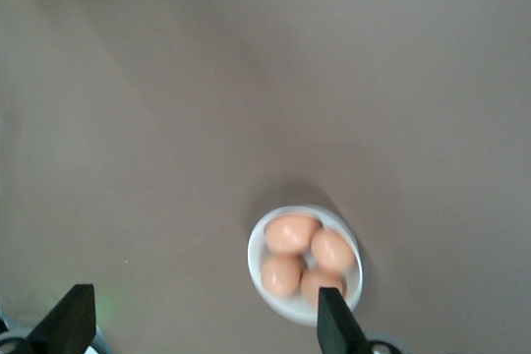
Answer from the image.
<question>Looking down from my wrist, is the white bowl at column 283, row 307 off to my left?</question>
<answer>no</answer>
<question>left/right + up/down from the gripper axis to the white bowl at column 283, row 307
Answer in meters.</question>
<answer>right 0.065 m / down 0.127 m</answer>
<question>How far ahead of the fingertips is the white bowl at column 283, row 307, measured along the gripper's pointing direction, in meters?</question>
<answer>0.224 m</answer>
